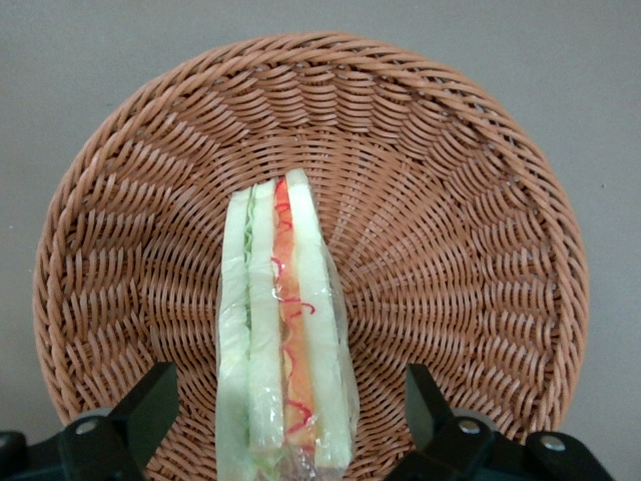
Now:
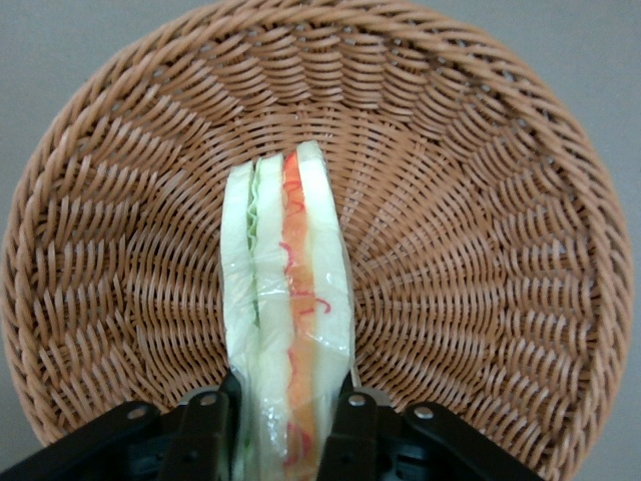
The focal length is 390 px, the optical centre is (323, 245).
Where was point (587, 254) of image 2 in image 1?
[549, 260]
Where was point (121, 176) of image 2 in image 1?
[140, 191]
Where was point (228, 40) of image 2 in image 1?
[238, 76]
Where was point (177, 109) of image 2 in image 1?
[192, 133]
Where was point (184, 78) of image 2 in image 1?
[199, 107]
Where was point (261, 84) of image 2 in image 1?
[265, 111]
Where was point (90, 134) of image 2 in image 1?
[116, 155]
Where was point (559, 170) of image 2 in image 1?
[523, 188]
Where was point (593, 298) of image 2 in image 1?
[555, 299]
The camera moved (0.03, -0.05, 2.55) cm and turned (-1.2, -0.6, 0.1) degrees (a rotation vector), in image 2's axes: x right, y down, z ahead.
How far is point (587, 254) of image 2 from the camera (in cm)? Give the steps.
Match in image 1: (549, 260)
Lens distortion: small
With the camera's turn undone = (549, 260) rotated by (1.2, 0.6, -0.1) degrees = (554, 251)
Shift in x = 554 − 587 = -33 px
Pixels from centre = 554 − 323 = 231 px
Depth = (focal length × move right − pixels from centre × move ahead) ÷ shift = (390 × 0.03 − 231 × 2.55) ÷ (-33) = (11.7 − 589.05) ÷ (-33) = -577.35 ÷ (-33) = 17.5 cm
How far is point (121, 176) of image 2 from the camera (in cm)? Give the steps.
Match in image 1: (140, 191)
Lens distortion: small
With the camera's turn undone = (140, 191) rotated by (1.2, 0.6, -0.1) degrees = (144, 183)
Shift in x = 144 − 121 = 23 px
Pixels from centre = 144 − 323 = -179 px
Depth = (focal length × move right − pixels from centre × move ahead) ÷ shift = (390 × 0.03 − (-179) × 2.55) ÷ 23 = (11.7 − (-456.45)) ÷ 23 = 468.15 ÷ 23 = 20.4 cm
